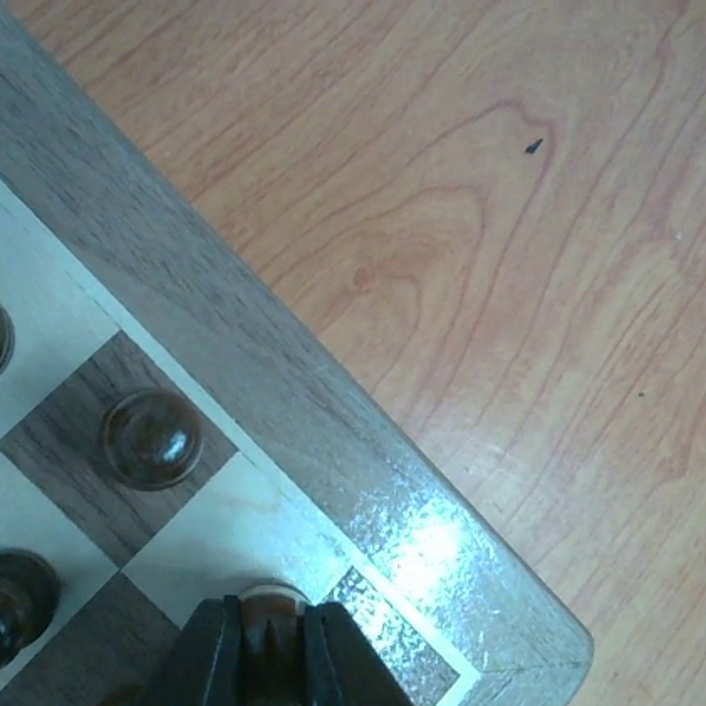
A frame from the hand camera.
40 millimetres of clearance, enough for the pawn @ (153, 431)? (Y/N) Y
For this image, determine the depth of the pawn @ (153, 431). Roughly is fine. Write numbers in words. one hundred two millimetres
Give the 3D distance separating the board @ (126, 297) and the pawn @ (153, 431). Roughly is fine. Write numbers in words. thirty millimetres
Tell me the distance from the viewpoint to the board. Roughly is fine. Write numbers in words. one hundred nineteen millimetres
